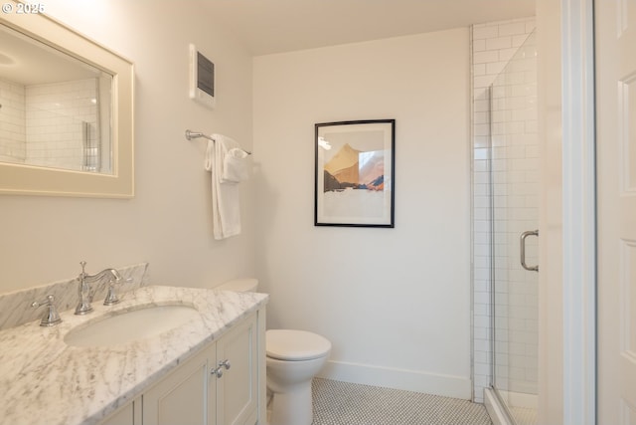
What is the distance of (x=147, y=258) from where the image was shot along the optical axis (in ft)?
4.58

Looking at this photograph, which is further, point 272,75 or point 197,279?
point 272,75

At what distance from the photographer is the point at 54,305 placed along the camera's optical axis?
0.98 metres

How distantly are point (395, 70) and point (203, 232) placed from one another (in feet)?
5.49

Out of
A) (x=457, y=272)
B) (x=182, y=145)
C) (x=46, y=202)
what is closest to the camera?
(x=46, y=202)

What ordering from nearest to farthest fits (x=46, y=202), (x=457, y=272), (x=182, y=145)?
(x=46, y=202) → (x=182, y=145) → (x=457, y=272)

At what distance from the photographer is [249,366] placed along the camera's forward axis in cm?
112

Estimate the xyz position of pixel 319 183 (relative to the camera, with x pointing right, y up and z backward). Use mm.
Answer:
(11, 213, -2230)

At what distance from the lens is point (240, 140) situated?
2.21 meters

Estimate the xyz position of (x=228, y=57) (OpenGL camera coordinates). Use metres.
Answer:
(-0.61, 1.05, -2.04)

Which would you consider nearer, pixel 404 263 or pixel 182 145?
pixel 182 145

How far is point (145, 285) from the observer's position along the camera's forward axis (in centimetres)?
136

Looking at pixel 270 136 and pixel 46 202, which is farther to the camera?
pixel 270 136

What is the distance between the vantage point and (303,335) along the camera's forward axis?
6.03 ft

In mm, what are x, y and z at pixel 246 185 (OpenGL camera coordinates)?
(-538, 203, -2289)

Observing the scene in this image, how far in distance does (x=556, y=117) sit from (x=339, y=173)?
1401 millimetres

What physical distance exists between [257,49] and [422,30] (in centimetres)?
118

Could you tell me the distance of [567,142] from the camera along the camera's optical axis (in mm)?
877

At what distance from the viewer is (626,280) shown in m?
0.77

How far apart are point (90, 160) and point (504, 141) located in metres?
2.08

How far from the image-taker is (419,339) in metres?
2.07

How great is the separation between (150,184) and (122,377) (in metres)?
0.99

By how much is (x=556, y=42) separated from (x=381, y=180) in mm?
1261
